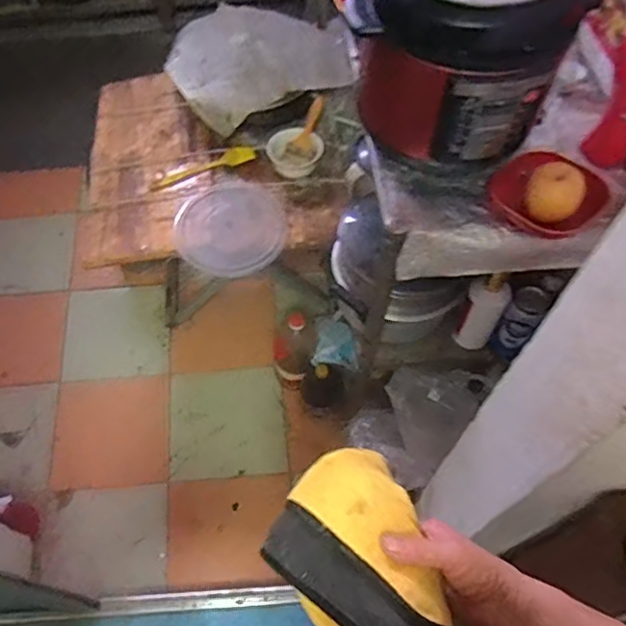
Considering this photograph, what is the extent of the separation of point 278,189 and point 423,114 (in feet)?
1.842

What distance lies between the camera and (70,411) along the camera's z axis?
5.085 feet

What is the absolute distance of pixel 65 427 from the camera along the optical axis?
4.997 ft

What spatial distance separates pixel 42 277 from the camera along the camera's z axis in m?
1.807

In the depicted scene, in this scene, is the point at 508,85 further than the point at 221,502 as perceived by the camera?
No

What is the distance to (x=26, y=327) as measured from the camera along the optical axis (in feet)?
5.626

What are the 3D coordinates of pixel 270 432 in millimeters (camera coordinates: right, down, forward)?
(-119, 329, 1580)

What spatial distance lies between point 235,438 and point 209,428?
0.076m

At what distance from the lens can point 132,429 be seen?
1546 millimetres

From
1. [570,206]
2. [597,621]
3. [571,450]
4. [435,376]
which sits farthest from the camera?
[435,376]

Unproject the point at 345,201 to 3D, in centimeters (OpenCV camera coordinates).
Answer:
(7.1, -25.5, 138.8)

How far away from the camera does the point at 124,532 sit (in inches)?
54.08

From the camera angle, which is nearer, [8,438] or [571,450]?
[571,450]

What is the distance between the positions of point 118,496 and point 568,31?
131.9cm

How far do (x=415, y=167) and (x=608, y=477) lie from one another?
51.5 cm

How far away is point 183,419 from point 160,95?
85.8 centimetres

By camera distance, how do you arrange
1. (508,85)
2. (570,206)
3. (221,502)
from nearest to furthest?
1. (508,85)
2. (570,206)
3. (221,502)

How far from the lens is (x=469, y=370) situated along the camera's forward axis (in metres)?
1.278

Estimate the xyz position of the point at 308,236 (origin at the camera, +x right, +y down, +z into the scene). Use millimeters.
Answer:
(-12, -164, 1288)

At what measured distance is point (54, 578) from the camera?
1.257m

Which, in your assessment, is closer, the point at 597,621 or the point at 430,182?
the point at 597,621

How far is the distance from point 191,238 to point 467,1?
729mm

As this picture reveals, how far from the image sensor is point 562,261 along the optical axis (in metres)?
0.878
